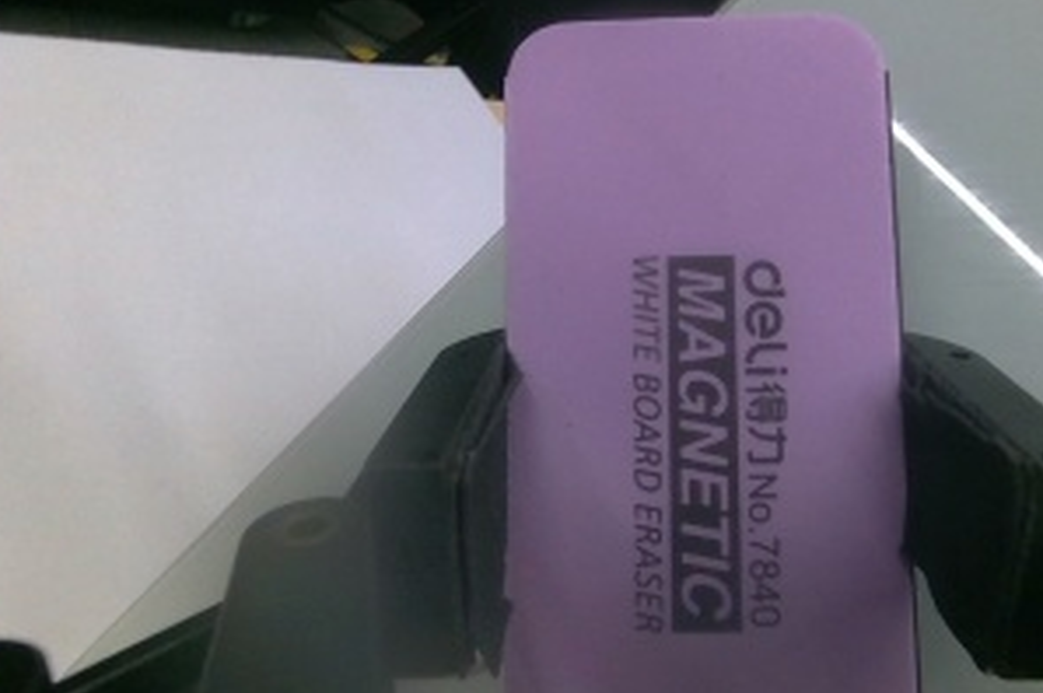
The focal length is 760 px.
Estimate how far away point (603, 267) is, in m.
0.085
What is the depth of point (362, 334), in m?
0.336
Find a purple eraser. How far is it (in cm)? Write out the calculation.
Location: (708, 645)
Opposite edges: (519, 390), (897, 390)
Size in pixels = 897 − 519 = 378 px
Actual size ≈ 4.1 cm
Depth = focal length × actual size ÷ size in pixels = 760 × 4.1 ÷ 378 = 8.2 cm
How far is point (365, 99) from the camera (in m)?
0.439
